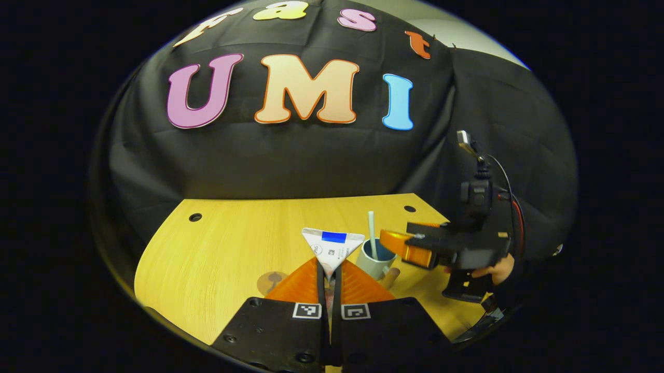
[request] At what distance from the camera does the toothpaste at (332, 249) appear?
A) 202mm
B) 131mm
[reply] B) 131mm
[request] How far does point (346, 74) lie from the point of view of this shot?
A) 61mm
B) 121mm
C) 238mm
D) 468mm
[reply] D) 468mm
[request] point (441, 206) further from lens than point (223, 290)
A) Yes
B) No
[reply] A) Yes
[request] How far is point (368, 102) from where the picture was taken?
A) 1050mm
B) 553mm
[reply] B) 553mm
